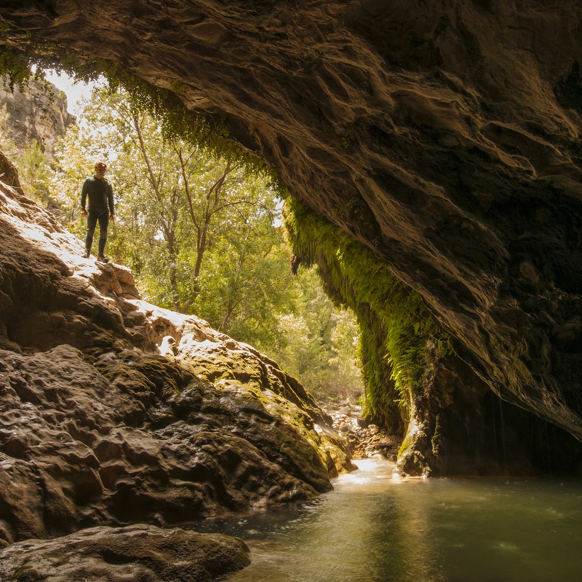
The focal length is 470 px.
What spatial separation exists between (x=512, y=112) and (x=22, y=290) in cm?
677

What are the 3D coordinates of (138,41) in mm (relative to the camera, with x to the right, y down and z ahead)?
(-1808, -2953, 5570)

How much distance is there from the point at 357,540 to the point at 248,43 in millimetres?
5220

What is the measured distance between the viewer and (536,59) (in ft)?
11.6

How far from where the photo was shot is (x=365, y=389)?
15742 mm

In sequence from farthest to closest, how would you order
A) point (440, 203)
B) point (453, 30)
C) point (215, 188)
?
point (215, 188) → point (440, 203) → point (453, 30)

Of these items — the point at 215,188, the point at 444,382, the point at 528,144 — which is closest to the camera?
the point at 528,144

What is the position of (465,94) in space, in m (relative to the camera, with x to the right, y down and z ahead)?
(1.50, -1.69, 4.04)

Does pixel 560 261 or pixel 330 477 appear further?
pixel 330 477

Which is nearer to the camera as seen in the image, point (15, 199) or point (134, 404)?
point (134, 404)

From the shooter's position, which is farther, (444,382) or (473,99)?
(444,382)

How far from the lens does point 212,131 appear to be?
812 centimetres

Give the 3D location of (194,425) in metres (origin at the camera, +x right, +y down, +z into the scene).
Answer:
(-1.44, 2.02, 7.05)

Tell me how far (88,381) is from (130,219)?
16208 mm

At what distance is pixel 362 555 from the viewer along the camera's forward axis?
4406mm

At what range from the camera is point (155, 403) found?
23.1 ft

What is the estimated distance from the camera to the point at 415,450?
10148 millimetres

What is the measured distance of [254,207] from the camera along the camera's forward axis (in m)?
20.9

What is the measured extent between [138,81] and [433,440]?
896 cm

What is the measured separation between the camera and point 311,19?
3.95 meters

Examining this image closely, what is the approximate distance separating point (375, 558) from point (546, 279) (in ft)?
11.3

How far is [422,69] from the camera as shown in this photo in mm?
3969

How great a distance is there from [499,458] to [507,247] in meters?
6.41
